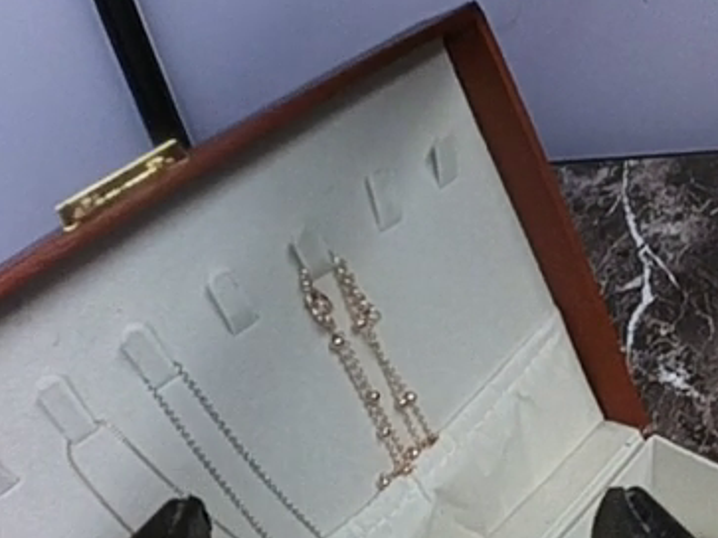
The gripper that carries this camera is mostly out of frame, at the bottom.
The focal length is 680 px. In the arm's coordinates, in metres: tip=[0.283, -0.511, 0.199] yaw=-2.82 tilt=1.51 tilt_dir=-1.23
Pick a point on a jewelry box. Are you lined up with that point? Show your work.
Jewelry box: pixel (155, 357)
Spot straight below the gripper: below the picture
Gap right in the picture ~ -0.064 m
Gap up in the picture ~ 0.059 m
Picture right, in the arm's axes = (cos(yaw), sin(yaw)) = (cos(-2.82), sin(-2.82)) = (-0.949, -0.316)
Picture up, in the arm's axes = (-sin(yaw), cos(yaw)) = (0.316, -0.949)
Move = gap right * picture right + gap up * picture up = -0.064 * (-0.949, -0.316) + 0.059 * (0.316, -0.949) = (0.079, -0.036) m
New position = tip + move = (0.283, -0.511) + (0.079, -0.036) = (0.362, -0.547) m
Distance to move = sqrt(0.079**2 + (-0.036)**2) = 0.087 m
Lined up (within 0.02 m)? 0.087 >= 0.02, so no
